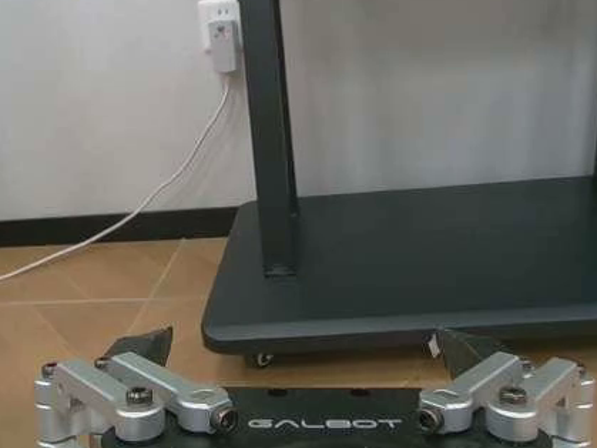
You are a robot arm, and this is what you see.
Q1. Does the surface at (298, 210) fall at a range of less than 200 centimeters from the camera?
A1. yes

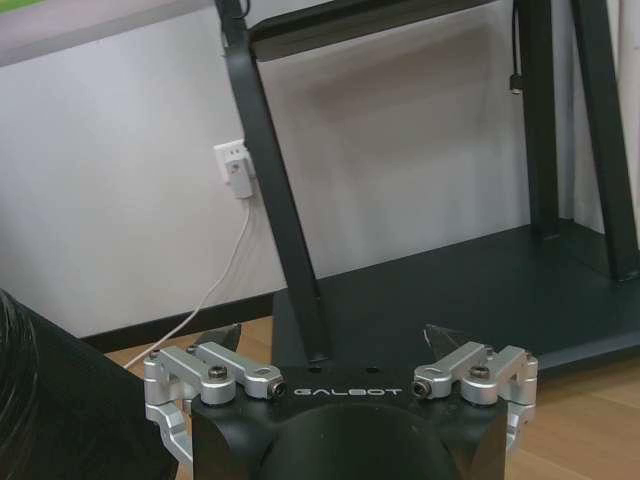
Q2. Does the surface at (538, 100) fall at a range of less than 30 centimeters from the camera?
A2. no

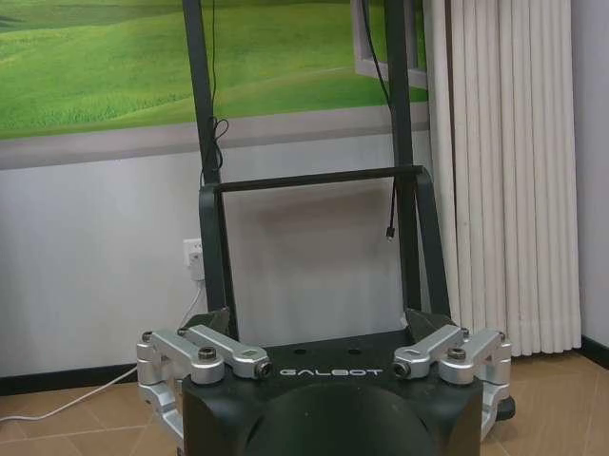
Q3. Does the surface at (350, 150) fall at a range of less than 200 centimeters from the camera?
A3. yes

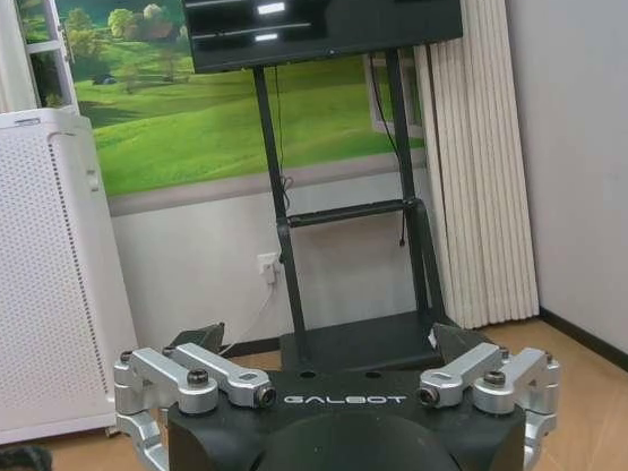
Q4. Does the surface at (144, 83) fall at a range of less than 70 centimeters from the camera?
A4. no

